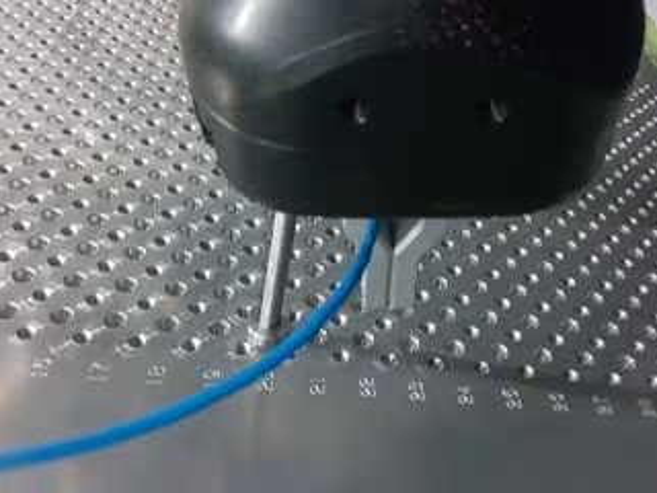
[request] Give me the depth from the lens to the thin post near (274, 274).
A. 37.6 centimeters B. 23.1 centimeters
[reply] B.
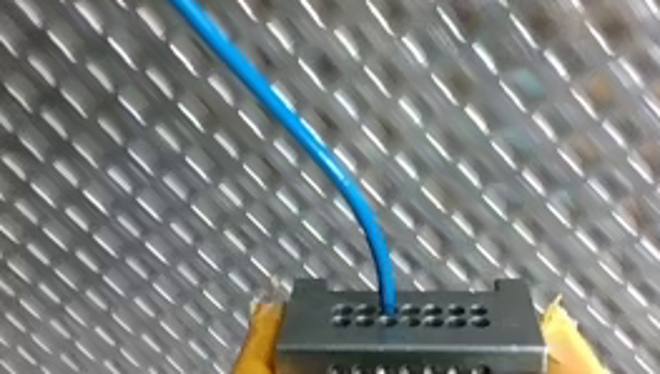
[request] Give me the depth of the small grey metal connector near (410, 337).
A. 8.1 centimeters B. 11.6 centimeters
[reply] B.
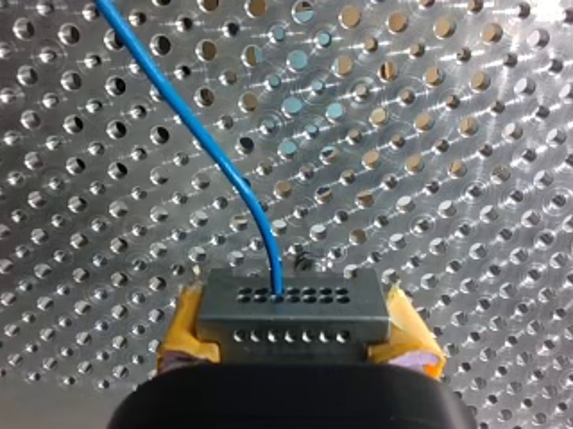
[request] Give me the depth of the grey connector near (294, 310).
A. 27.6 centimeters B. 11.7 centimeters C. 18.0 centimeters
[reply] B.
